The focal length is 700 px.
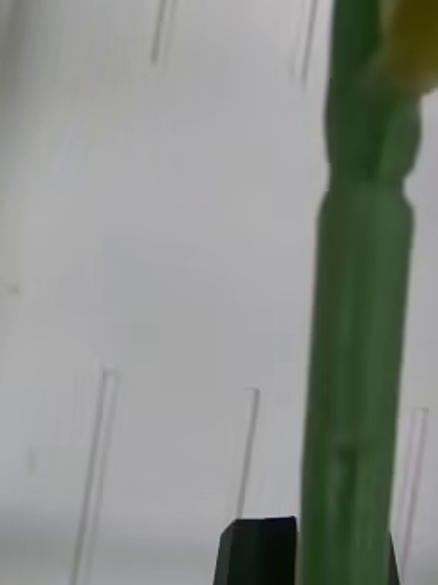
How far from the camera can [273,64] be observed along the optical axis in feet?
0.766

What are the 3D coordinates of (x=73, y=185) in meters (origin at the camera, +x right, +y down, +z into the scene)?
(-0.049, -0.037, 0.238)

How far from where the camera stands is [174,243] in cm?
24.0

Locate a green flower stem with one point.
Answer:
(351, 369)

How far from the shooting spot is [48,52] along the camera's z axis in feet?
0.763

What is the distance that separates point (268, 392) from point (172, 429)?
3.4 centimetres

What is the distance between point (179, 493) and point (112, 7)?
16.6cm

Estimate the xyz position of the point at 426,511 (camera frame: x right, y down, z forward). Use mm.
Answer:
(72, 76, 248)

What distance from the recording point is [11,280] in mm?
241

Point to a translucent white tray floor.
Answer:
[89, 334]

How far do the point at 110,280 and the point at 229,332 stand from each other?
44 mm

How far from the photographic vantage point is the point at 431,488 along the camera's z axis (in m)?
0.247

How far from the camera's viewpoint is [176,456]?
24.6 centimetres

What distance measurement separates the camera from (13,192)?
238 millimetres

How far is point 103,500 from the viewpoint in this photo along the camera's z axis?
0.815 ft

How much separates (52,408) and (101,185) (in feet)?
0.250
